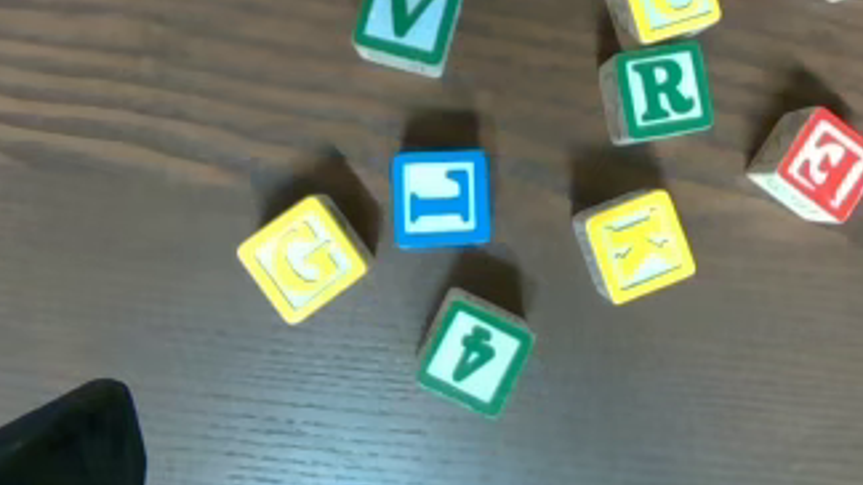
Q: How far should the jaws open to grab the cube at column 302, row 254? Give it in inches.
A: 1.3
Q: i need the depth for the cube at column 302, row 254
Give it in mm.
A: 271
